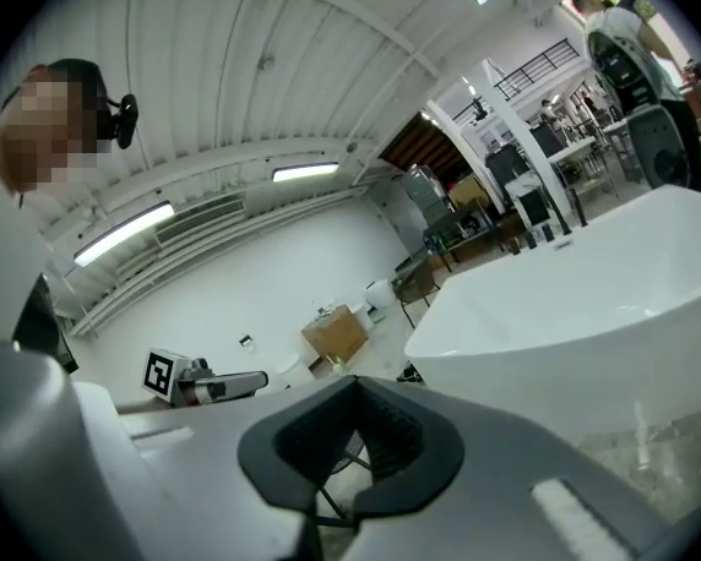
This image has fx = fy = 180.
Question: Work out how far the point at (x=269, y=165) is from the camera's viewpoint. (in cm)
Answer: Roughly 224.9 cm from the viewpoint.

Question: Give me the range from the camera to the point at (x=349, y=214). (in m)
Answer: 4.187 m or so.

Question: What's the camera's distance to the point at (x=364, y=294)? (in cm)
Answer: Close to 379.0 cm.

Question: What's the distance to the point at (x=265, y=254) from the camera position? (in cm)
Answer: The point at (x=265, y=254) sits about 301.0 cm away.

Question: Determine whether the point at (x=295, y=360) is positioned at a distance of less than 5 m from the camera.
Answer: Yes.

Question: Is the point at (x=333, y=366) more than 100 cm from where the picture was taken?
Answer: Yes.

